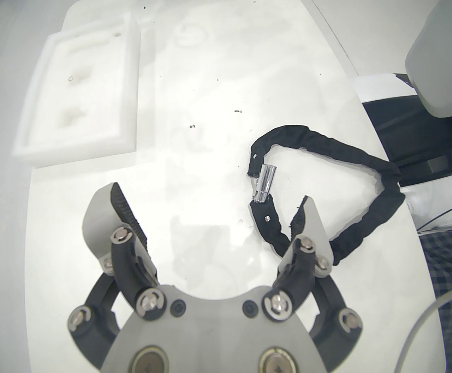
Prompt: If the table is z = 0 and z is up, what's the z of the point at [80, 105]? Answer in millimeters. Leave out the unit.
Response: 30

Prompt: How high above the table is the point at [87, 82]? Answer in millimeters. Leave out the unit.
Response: 30

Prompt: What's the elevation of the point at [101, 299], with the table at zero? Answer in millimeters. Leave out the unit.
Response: 164

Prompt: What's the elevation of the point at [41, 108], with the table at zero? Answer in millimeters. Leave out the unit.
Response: 35

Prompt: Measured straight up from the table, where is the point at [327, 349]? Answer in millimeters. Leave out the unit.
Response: 171

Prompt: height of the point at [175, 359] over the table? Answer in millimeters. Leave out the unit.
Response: 185

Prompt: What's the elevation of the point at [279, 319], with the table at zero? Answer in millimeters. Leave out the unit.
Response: 178

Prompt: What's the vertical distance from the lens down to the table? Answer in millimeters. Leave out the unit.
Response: 242

